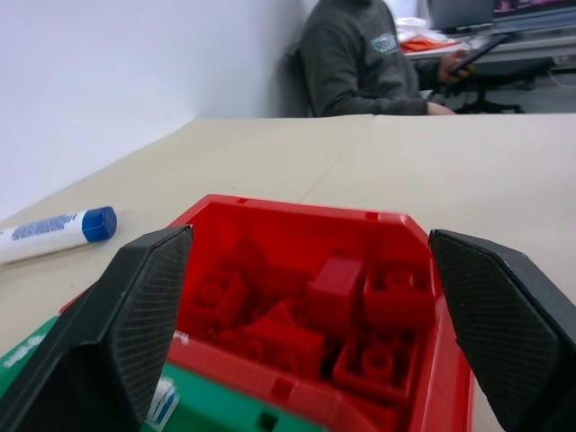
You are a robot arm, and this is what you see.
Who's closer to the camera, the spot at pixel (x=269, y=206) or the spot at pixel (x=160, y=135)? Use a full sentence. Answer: In this photo, of the spot at pixel (x=269, y=206) and the spot at pixel (x=160, y=135), the one closer to the camera is the spot at pixel (x=269, y=206).
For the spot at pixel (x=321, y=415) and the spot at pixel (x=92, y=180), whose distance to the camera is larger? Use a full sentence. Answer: Given the spot at pixel (x=321, y=415) and the spot at pixel (x=92, y=180), the farther one from the lens is the spot at pixel (x=92, y=180).
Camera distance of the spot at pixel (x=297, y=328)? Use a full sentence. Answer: In this image, the depth of the spot at pixel (x=297, y=328) is roughly 20.5 centimetres.
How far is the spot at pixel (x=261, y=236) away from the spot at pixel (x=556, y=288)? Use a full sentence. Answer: The spot at pixel (x=556, y=288) lies at a distance from the spot at pixel (x=261, y=236) of about 20.1 centimetres.
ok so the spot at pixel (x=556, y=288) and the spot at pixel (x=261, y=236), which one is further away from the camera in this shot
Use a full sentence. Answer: In terms of distance to the camera, between the spot at pixel (x=556, y=288) and the spot at pixel (x=261, y=236) the larger belongs to the spot at pixel (x=261, y=236).
